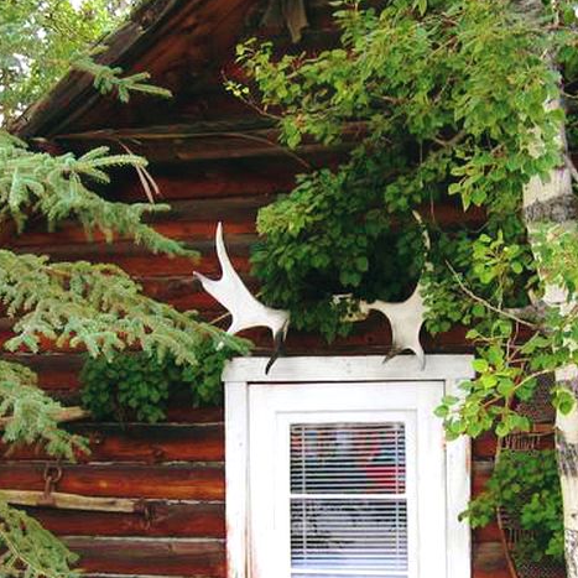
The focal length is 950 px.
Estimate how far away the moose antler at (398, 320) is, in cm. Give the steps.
Edge pixels: (419, 283), (419, 365)
True span: about 35.8 cm
Span in pixels = 365 - 283 = 82 px
Depth = focal length * true span / span in pixels = 950 * 35.8 / 82 = 414.8 cm
